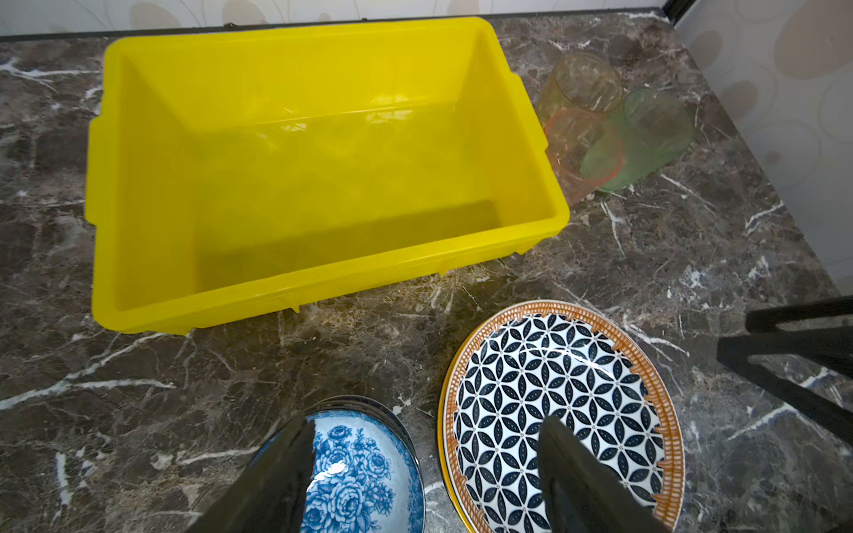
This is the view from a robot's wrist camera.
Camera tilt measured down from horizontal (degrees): 70
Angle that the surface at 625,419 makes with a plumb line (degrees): 58
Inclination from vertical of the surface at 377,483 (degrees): 67
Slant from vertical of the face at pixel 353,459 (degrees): 75
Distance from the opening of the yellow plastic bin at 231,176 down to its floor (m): 0.090
